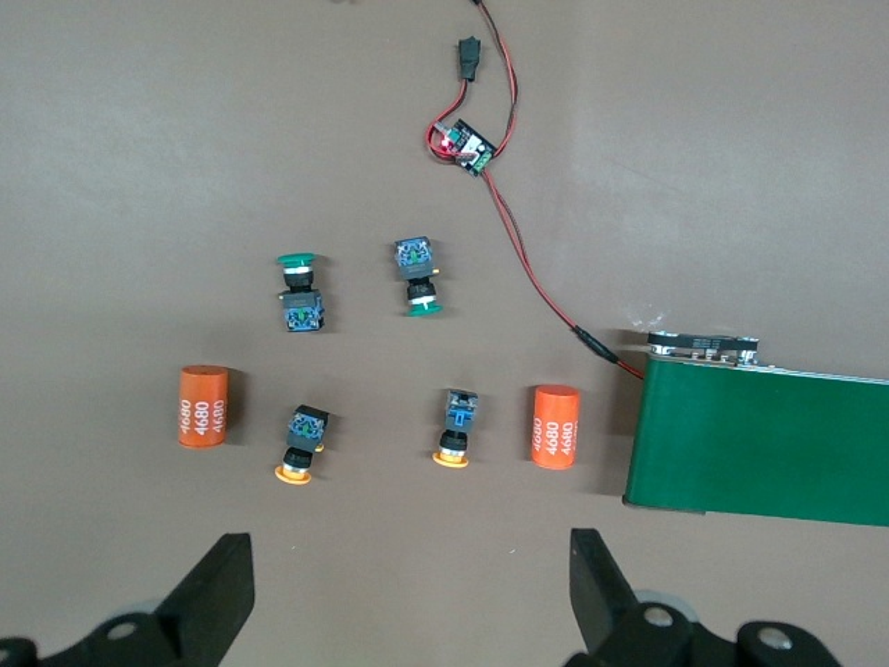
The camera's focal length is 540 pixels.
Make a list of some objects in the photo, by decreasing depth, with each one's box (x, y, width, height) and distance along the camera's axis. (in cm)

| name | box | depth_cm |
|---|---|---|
| orange cylinder | [531, 385, 50, 85] | 54.9 |
| orange cylinder | [179, 365, 49, 84] | 54.8 |
| small circuit board | [446, 120, 50, 56] | 53.9 |
| green box | [625, 354, 264, 171] | 53.0 |
| black connector | [458, 36, 23, 46] | 52.1 |

